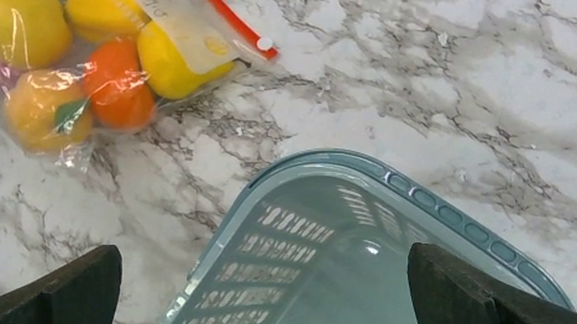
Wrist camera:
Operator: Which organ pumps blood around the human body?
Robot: The heart pumps blood around the body.
Operator: In this picture, the bag at (x=63, y=5) is left of the gripper or right?
Robot: Left
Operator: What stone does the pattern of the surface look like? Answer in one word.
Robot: Marble
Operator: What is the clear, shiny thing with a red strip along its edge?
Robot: It is a transparent plastic bag.
Operator: if the hand moves 30 inches straight ahead, does it still fall short of the bag at (x=63, y=5)
True or false?
Robot: False
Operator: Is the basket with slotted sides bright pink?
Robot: No, it's grayish green.
